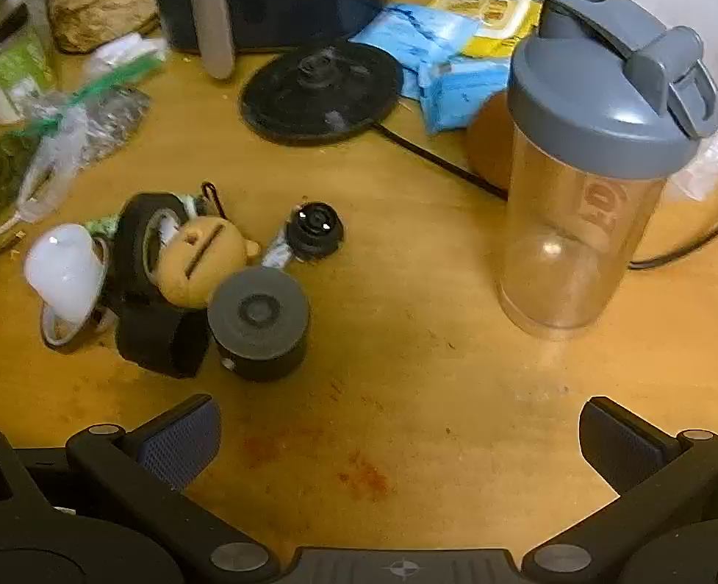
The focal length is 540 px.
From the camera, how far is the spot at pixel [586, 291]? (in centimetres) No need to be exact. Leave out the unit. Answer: 28
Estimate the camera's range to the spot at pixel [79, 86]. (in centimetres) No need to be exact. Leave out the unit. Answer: 55
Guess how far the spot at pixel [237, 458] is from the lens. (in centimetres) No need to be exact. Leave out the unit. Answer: 31
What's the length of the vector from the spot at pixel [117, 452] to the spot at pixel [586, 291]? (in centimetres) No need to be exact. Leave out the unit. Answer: 26
